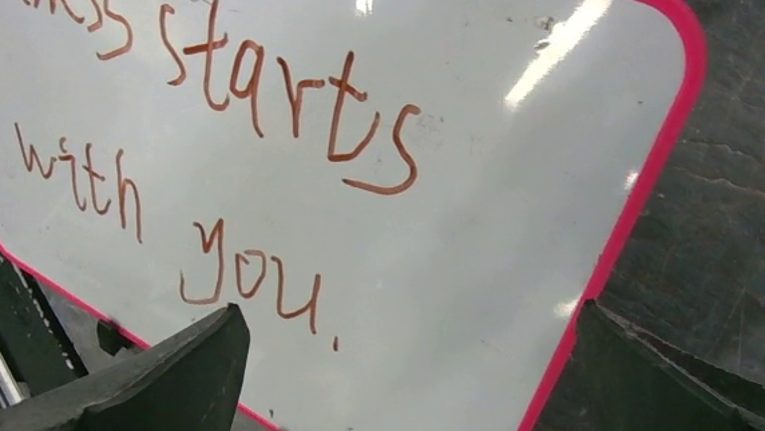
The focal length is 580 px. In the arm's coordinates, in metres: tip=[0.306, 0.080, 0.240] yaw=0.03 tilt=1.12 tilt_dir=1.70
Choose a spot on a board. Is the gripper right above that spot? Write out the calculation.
Board: pixel (332, 127)
Spot straight below the gripper: (467, 345)
Error right in the picture ≈ -0.050 m
Error up in the picture ≈ 0.090 m
Picture right, in the arm's axes = (cos(yaw), sin(yaw)) = (cos(0.03), sin(0.03)) = (1.000, 0.030)
Picture up, in the arm's axes = (-sin(yaw), cos(yaw)) = (-0.030, 1.000)
Move = error right × picture right + error up × picture up = -0.050 × (1.000, 0.030) + 0.090 × (-0.030, 1.000) = (-0.053, 0.088) m
Goal = tip + move = (0.306, 0.080) + (-0.053, 0.088) = (0.253, 0.168) m
Distance to move = √((-0.053)² + 0.088²) = 0.103 m
Lined up (within 0.02 m)? 0.103 ≥ 0.02, so no
